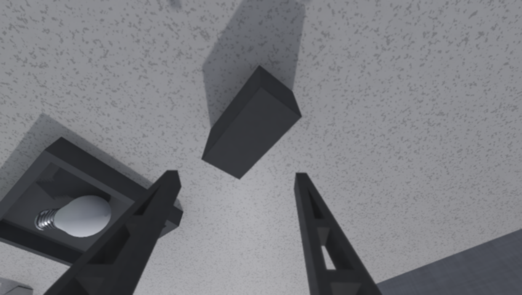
What's the left-right separation from the fingertips to the tray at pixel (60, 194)?
13.2 cm left

What lateral offset do the fingertips have to make up to be aligned with the bulb?
10.4 cm left

On which side, left or right, of the fingers is the spot at pixel (7, 174)?
left

